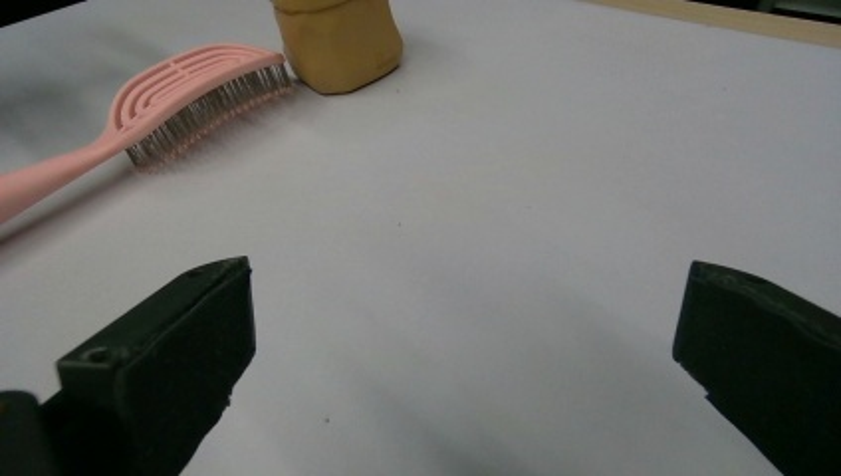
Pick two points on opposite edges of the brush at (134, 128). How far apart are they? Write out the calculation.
Physical size ≈ 5.1 cm
Endpoints: (116, 95), (156, 166)
Apparent size = √((156 − 116)² + (166 − 95)²) = 81 px
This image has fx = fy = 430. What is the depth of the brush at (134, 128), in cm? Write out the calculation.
Distance from the camera = focal length × physical size / apparent size = 430 × 5.1 / 81 = 27.1 cm
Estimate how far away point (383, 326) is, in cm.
17.9
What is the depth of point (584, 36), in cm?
32.4
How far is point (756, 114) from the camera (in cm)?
23.9
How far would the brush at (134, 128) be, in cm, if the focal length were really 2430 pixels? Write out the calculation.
Distance from the camera = focal length × physical size / apparent size = 2430 × 5.1 / 81 = 153.0 cm
